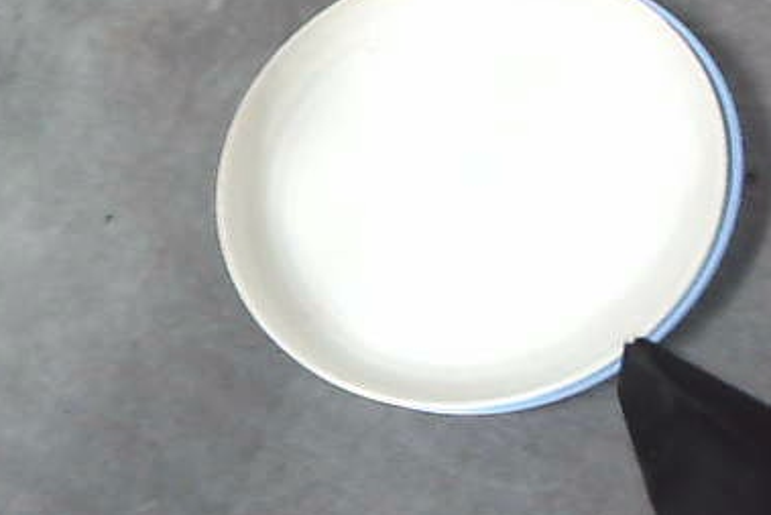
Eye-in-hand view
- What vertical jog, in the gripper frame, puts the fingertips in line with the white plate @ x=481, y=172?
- 8.0 centimeters down
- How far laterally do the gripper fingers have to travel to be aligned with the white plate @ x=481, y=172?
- 8.5 centimeters right
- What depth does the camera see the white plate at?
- 39.5 centimeters
